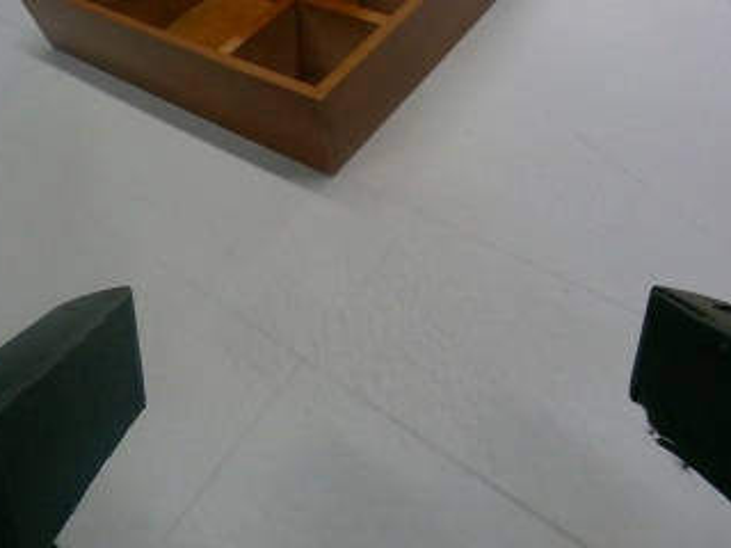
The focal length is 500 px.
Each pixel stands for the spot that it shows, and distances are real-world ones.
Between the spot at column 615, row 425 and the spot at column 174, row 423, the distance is 16.9 cm.
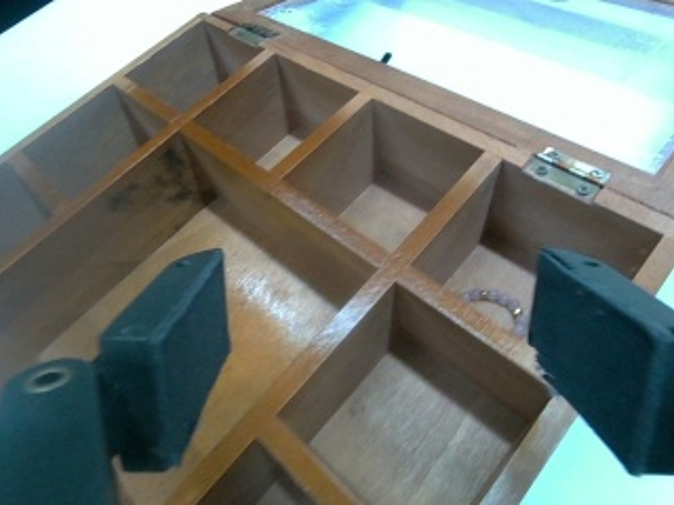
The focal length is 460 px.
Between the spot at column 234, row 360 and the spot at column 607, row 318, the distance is 15.6 cm.
